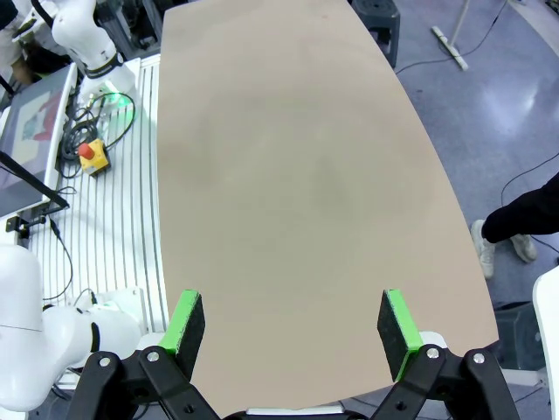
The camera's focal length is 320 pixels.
estimated depth of the spot at pixel (120, 59)	0.84 m
depth order the spot at pixel (363, 89) vs the spot at pixel (341, 226) - farther	The spot at pixel (363, 89)
Euclidean the spot at pixel (363, 89)–the spot at pixel (452, 56)	1.89 m
the spot at pixel (59, 201) observed depth	0.71 m
the spot at pixel (261, 19) range from camera	0.82 m
the spot at pixel (250, 374) camera depth	0.49 m
the spot at pixel (452, 56) range from camera	1.94 m
